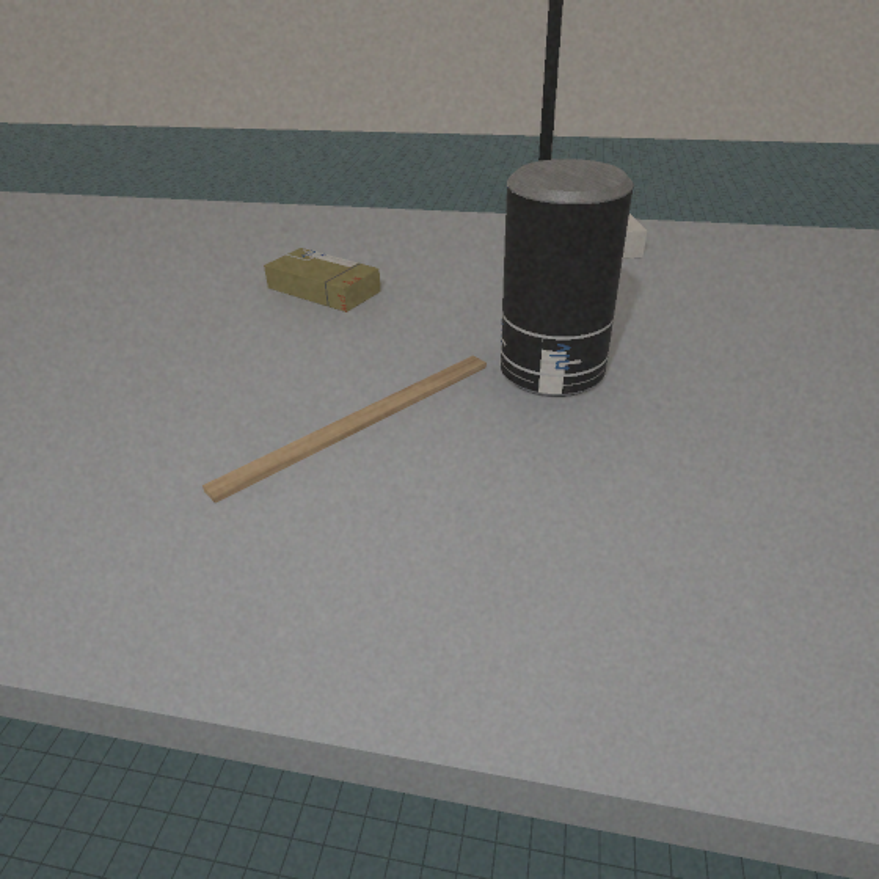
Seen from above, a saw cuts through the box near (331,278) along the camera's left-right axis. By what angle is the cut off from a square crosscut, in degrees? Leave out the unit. 55
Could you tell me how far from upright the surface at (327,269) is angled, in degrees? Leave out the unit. 90
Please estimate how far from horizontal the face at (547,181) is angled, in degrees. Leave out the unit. 1
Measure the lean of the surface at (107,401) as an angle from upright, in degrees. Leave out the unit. 90
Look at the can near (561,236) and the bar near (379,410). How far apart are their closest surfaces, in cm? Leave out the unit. 0.9
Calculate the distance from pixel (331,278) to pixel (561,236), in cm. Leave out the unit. 21.4
